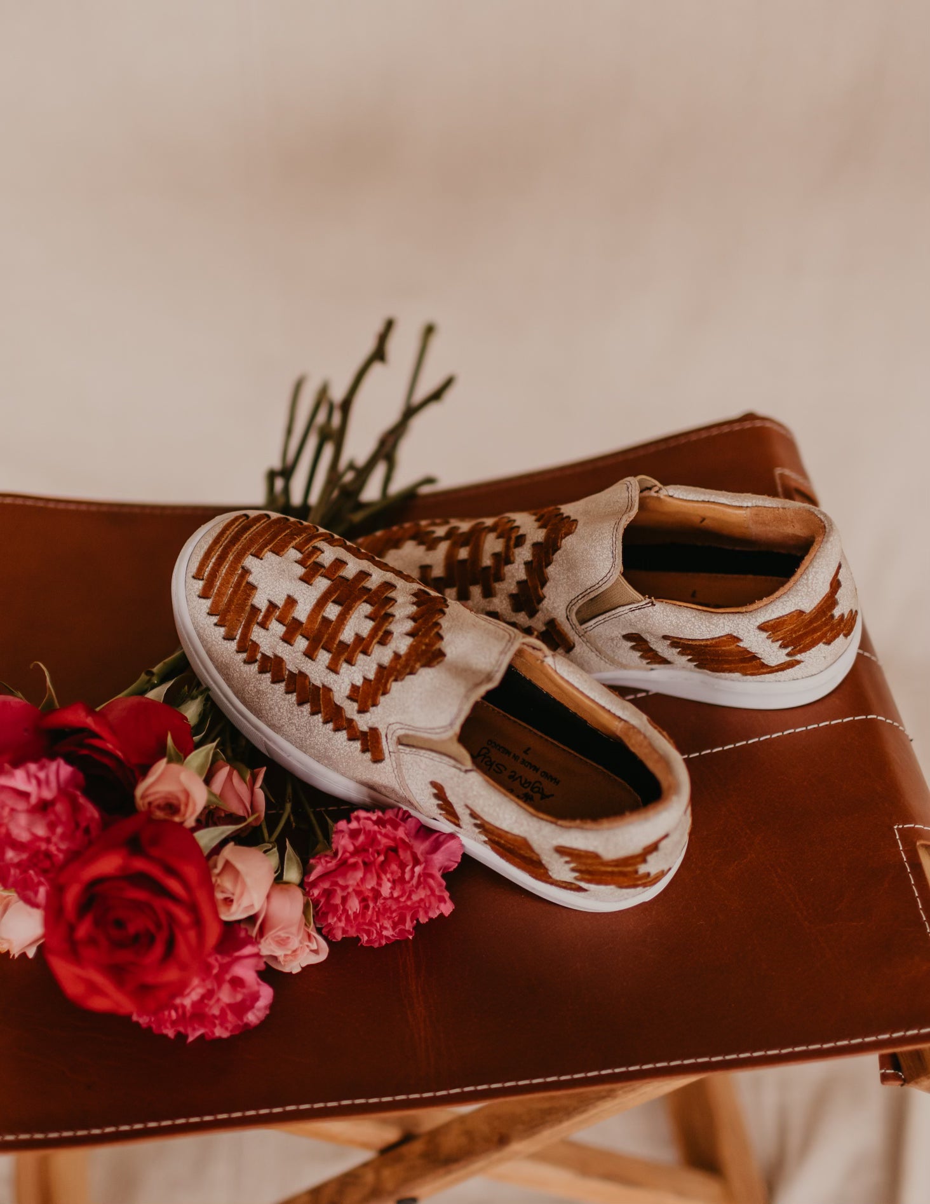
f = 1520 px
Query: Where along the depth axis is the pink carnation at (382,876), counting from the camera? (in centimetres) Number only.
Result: 62.2
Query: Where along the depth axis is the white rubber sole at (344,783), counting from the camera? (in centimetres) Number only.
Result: 67.0
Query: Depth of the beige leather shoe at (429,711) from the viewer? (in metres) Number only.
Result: 0.621
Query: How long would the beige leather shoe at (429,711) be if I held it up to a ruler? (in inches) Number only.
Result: 9.8
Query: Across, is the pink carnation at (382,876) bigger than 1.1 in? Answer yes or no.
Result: Yes
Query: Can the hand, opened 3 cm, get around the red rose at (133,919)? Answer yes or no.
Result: No
